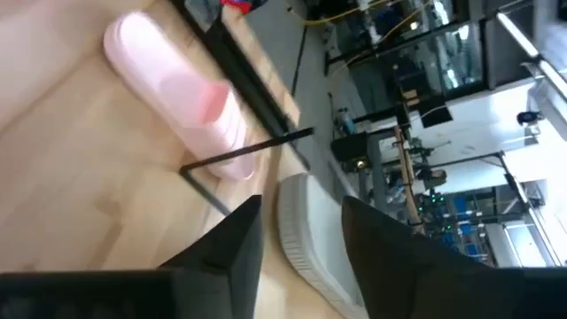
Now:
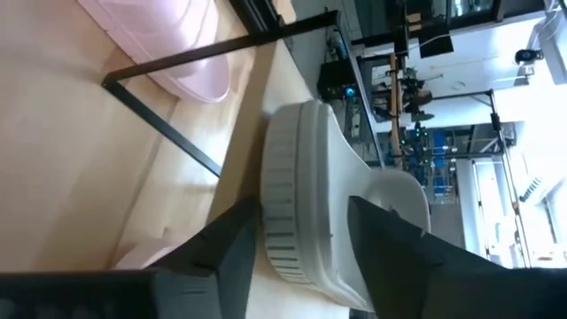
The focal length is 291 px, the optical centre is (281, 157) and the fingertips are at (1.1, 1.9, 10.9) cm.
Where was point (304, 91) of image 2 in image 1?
[300, 168]
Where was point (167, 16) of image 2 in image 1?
[218, 132]
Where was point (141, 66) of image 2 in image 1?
[201, 161]
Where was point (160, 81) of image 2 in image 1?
[210, 169]
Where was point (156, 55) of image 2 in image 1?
[210, 154]
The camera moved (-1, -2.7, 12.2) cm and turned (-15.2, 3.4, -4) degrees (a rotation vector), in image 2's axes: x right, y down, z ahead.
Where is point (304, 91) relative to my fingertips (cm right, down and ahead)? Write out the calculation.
Match in image 1: (300, 168)
Lens distortion: small
Corrected for the turn = (300, 168) rotated by (15.2, -3.4, 4) degrees = (285, 90)
Disparity in x = 285 − 304 = -19 px
Pixels from centre = 285 − 281 = 4 px
Depth = (focal length × move right − pixels from centre × move ahead) / disparity = (291 × (-1) − 4 × 12.2) / (-19) = (-291 − 48.8) / (-19) = -339.8 / (-19) = 17.9 cm
Right of the camera = (x − centre x) × depth / focal length = (304 − 281) × 17.9 / 291 = 1.4 cm
Down from the camera = (y − centre y) × depth / focal length = (91 − 157) × 17.9 / 291 = -4.1 cm
Offset = (right, down, depth) − fingertips = (1.4, -4.1, 17.9) − (1.1, 1.9, 10.9) = (0.3, -6.0, 7.0) cm
If I closed now, would that point be between the fingertips? no
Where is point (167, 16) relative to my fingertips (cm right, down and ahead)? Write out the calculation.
Match in image 1: (218, 132)
Lens distortion: small
Corrected for the turn = (218, 132) rotated by (15.2, -3.4, 4) degrees = (200, 44)
Disparity in x = 200 − 167 = 33 px
Pixels from centre = 200 − 281 = -81 px
Depth = (focal length × move right − pixels from centre × move ahead) / disparity = (291 × (-1) − (-81) × 12.2) / 33 = (-291 − (-988.2)) / 33 = 697.2 / 33 = 21.1 cm
Right of the camera ≈ -8.4 cm
Down from the camera ≈ -10.3 cm
Offset = (right, down, depth) − fingertips = (-8.4, -10.3, 21.1) − (1.1, 1.9, 10.9) = (-9.5, -12.2, 10.2) cm
If I closed now, would that point be between the fingertips? no
